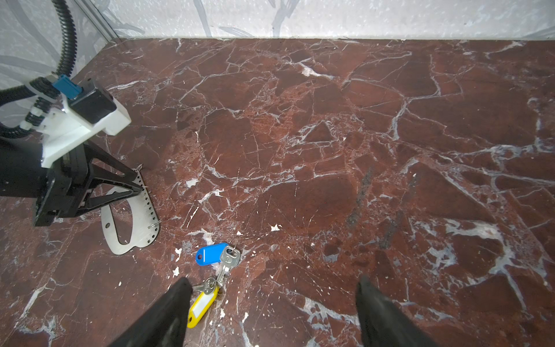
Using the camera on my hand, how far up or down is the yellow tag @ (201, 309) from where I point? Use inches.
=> 5.7 inches down
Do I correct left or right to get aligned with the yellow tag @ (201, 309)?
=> left
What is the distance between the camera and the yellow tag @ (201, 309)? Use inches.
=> 9.0 inches
